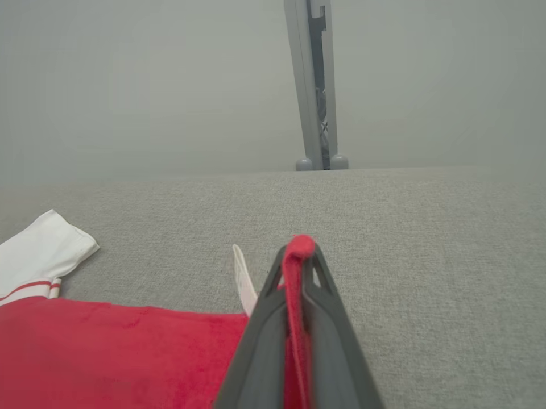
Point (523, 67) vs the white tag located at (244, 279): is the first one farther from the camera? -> yes
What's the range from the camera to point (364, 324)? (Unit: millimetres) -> 148
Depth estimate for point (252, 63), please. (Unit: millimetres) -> 533
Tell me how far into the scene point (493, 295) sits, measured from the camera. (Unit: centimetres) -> 14.9
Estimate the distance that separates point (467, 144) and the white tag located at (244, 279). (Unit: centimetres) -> 53.9
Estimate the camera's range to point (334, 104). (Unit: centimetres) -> 54.5
